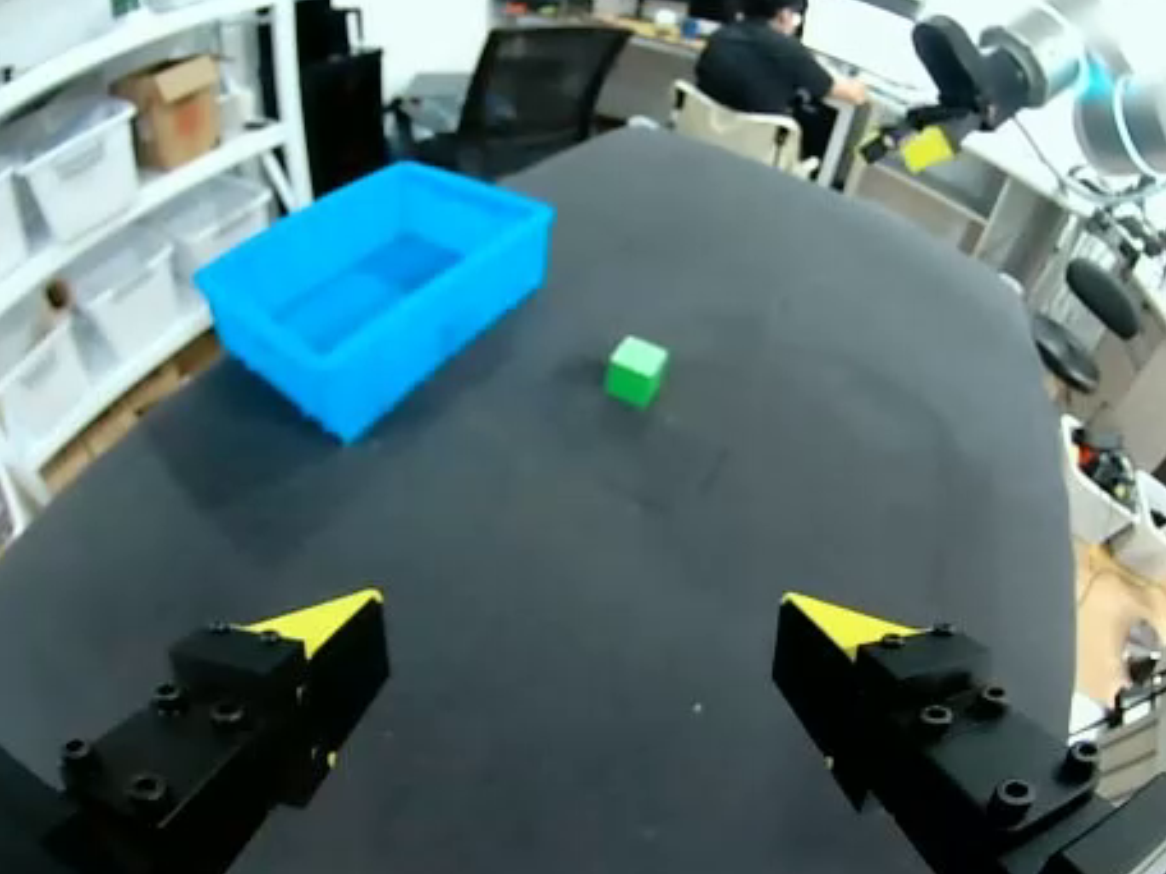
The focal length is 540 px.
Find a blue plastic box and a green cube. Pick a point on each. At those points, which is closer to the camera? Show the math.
Blue plastic box: at (356, 295), depth ~ 40.6 cm
Green cube: at (640, 364), depth ~ 34.8 cm
Comparison: 34.8 < 40.6
Closer: green cube
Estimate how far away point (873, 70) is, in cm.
221.4
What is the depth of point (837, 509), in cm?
31.7
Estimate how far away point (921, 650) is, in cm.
6.7
